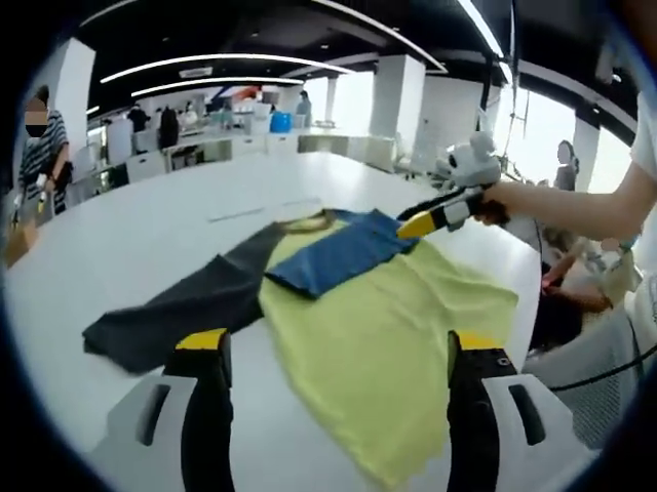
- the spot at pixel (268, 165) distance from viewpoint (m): 0.833
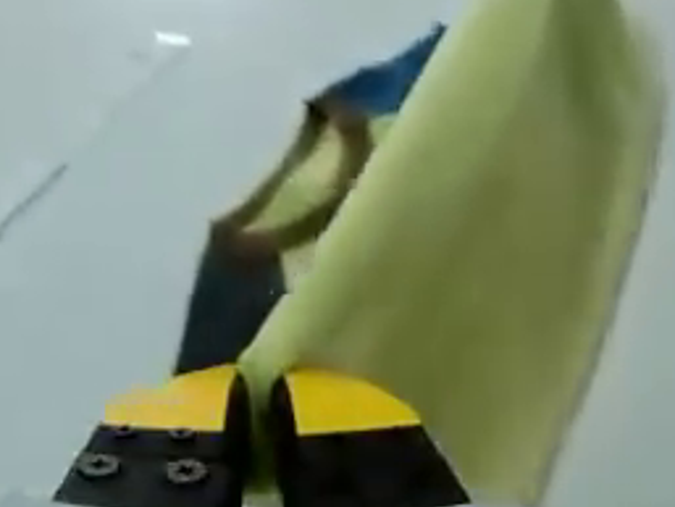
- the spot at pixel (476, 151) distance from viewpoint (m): 0.173
